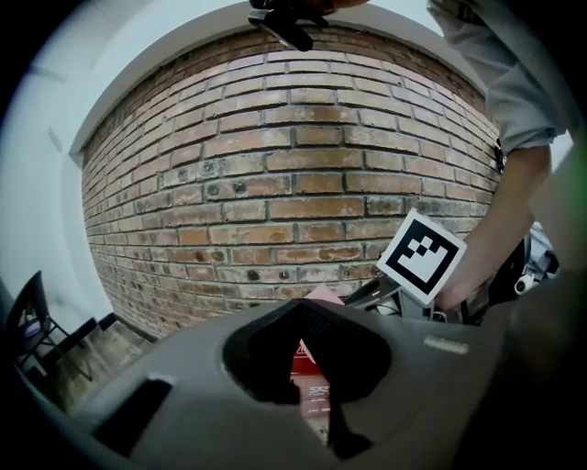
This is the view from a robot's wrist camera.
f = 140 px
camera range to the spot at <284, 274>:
36.7 cm.
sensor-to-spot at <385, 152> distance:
28.9 cm.
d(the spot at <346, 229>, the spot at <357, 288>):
18.4 cm.
